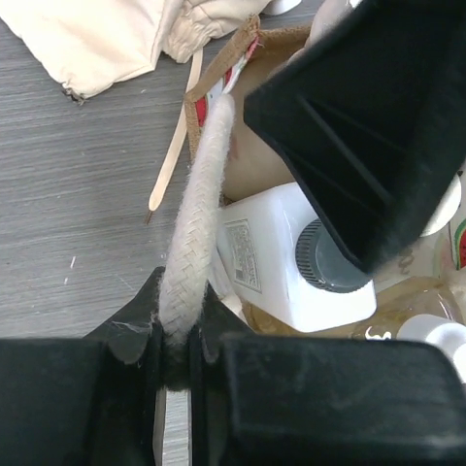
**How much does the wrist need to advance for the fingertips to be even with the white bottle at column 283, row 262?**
0.022 metres

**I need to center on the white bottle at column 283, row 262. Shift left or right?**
right

